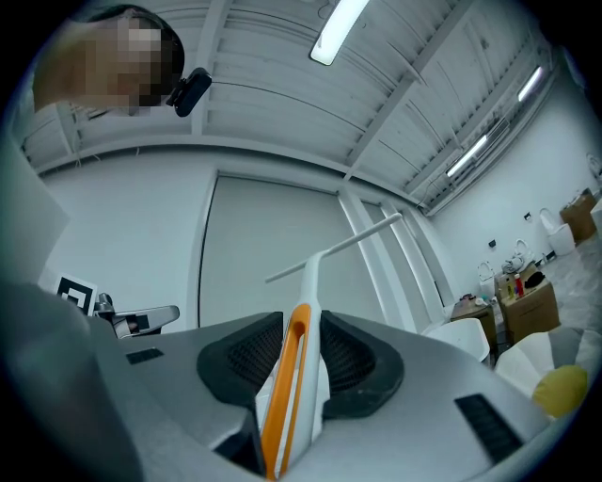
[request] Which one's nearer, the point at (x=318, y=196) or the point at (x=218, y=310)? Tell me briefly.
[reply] Going with the point at (x=218, y=310).
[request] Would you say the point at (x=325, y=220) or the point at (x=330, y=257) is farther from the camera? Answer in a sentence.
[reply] That would be the point at (x=325, y=220).
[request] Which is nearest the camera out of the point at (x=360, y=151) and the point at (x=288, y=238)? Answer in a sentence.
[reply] That would be the point at (x=288, y=238).
